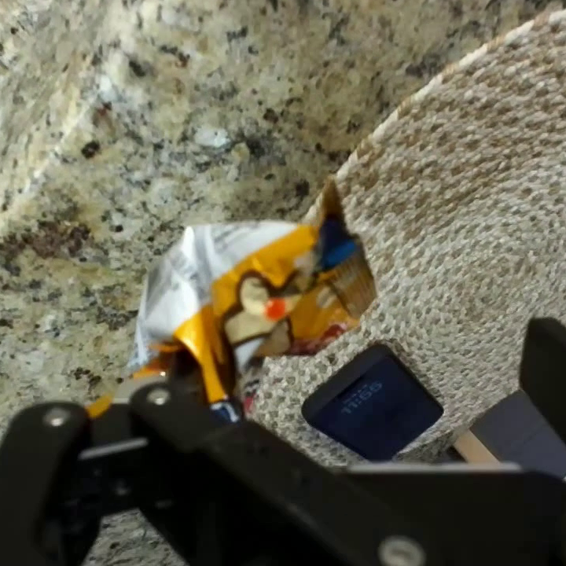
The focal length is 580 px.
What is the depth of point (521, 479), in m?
0.095
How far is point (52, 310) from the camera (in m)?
0.253
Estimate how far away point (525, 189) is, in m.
0.346
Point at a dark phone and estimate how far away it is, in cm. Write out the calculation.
Location: (377, 406)
Endpoints: (335, 441), (412, 373)
Span in the image = √((412 - 335)² + (441 - 373)²) = 103 px
Physical span ≈ 7.4 cm
Depth = focal length × physical span / span in the image = 580 × 7.4 / 103 = 41.7 cm
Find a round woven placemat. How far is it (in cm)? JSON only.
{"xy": [519, 189], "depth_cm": 34.3}
